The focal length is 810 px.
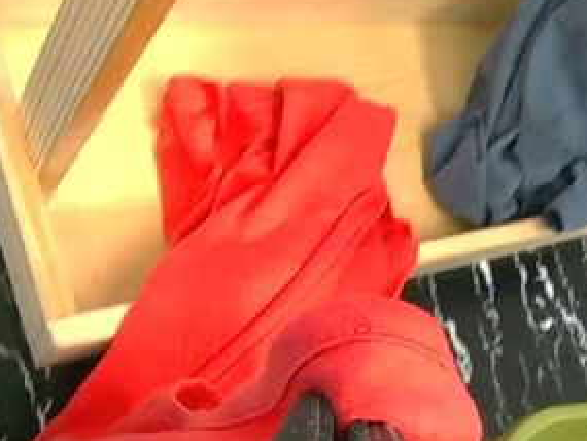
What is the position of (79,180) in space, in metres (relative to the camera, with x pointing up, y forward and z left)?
(0.024, 0.530, 0.136)

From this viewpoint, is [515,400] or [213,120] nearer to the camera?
[213,120]

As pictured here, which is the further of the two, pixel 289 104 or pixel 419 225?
pixel 419 225

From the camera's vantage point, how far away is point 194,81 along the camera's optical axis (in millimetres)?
567

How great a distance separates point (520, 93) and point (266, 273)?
272 mm

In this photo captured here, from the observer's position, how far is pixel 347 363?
0.14 meters

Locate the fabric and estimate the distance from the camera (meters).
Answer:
[260,291], 0.492 meters

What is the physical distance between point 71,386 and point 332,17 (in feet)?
1.20

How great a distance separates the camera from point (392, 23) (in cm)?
71.5

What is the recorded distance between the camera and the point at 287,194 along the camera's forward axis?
20.84 inches

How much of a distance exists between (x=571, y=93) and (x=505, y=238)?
0.426 feet

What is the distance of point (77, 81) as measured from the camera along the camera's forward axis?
39.2 cm

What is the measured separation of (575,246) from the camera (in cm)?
74.9

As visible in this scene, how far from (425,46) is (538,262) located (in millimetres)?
219

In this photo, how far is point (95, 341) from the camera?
1.474 ft

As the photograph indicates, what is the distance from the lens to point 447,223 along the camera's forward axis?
66.5 centimetres

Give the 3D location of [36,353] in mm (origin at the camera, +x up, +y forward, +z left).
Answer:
(-77, 465, 146)

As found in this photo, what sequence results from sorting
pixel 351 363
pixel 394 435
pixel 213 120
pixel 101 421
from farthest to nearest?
pixel 213 120
pixel 101 421
pixel 351 363
pixel 394 435
